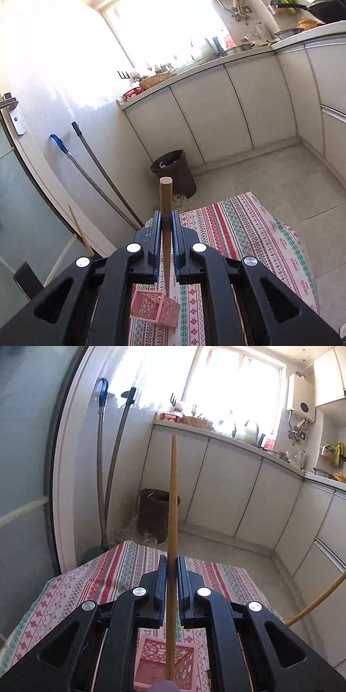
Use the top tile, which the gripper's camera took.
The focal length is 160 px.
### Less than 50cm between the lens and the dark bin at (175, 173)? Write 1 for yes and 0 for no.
0

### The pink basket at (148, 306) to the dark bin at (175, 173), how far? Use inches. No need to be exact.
32in

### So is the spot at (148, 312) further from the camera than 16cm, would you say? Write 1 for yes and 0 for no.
1

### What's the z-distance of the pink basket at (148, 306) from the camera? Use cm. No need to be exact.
29cm

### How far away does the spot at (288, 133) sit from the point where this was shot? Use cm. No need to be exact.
99cm

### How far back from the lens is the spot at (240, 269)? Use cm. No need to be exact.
6cm

